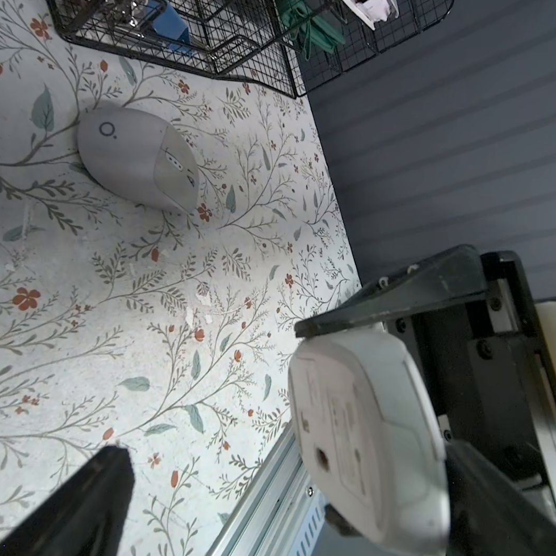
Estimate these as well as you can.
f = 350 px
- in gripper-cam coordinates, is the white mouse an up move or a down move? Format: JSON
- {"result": "up"}
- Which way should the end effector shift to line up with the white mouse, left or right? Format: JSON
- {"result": "left"}
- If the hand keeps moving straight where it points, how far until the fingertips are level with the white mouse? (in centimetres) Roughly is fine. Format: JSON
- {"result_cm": 21}
